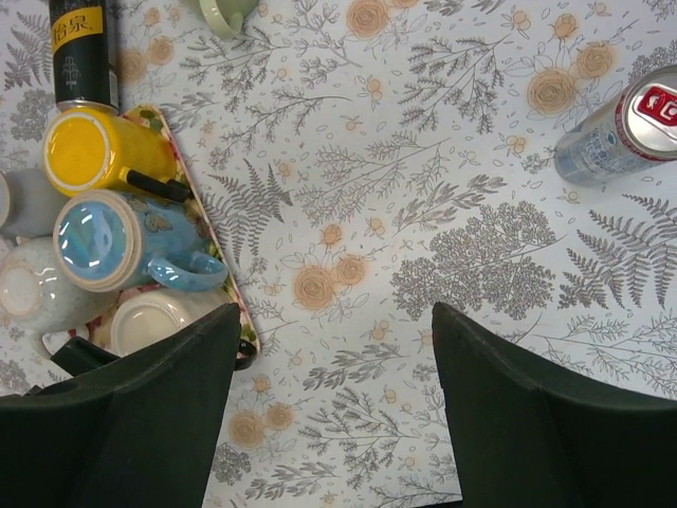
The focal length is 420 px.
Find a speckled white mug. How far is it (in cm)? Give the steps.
Position in the image: (40, 301)
Endpoints: (15, 249), (79, 325)
Size in pixels = sqrt((79 - 15)^2 + (325 - 249)^2) = 99 px
Actual size ≈ 9.2 cm
Depth = focal length * actual size / size in pixels = 420 * 9.2 / 99 = 39.0 cm
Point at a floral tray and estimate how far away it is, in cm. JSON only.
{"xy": [146, 115], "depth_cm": 44.0}
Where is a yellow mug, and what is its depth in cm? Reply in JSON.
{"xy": [95, 148], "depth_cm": 36.2}
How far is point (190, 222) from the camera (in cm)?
40.0
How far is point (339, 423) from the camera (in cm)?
42.0
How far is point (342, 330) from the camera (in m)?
0.414
